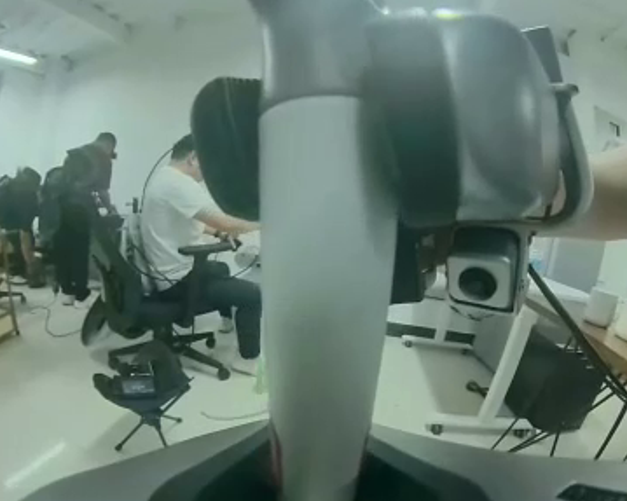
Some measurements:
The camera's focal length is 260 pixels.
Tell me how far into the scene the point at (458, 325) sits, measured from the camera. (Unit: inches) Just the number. 76.6
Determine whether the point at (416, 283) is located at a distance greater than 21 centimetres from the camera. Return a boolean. False
